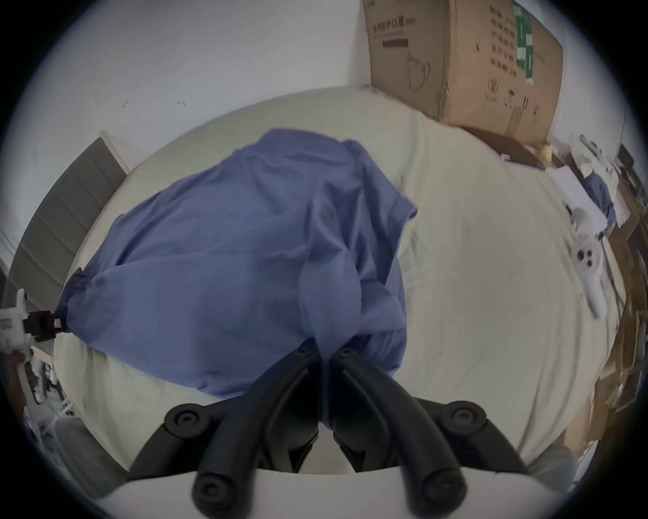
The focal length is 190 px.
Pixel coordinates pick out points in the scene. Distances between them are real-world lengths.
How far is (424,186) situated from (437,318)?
0.16m

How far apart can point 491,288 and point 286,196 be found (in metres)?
0.23

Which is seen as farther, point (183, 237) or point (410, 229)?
point (183, 237)

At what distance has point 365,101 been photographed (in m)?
0.44

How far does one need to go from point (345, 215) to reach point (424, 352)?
0.13m

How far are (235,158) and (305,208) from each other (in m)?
0.18

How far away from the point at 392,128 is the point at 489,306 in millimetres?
343

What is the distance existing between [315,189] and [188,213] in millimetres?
188

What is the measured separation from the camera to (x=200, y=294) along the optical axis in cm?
16.1

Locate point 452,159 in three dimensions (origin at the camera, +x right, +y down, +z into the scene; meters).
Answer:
(0.202, -0.156, 0.230)

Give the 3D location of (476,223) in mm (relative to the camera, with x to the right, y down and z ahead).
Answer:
(167, -40, 166)

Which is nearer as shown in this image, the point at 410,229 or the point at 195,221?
the point at 410,229

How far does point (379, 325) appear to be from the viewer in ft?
0.39

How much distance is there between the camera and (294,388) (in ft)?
0.21

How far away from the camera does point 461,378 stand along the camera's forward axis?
0.327ft

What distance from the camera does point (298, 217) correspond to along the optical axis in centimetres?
18.3

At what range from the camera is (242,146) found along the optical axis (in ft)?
1.10

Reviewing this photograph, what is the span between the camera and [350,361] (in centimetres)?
7.8

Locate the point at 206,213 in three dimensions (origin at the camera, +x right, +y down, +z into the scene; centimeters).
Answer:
(-15.4, -6.1, 21.9)

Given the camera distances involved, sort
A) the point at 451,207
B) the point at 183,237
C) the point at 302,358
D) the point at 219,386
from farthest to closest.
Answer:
the point at 183,237
the point at 451,207
the point at 219,386
the point at 302,358

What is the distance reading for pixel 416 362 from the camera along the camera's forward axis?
11.4 centimetres

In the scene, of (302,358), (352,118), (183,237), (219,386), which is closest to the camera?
(302,358)

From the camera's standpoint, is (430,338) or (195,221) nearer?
(430,338)
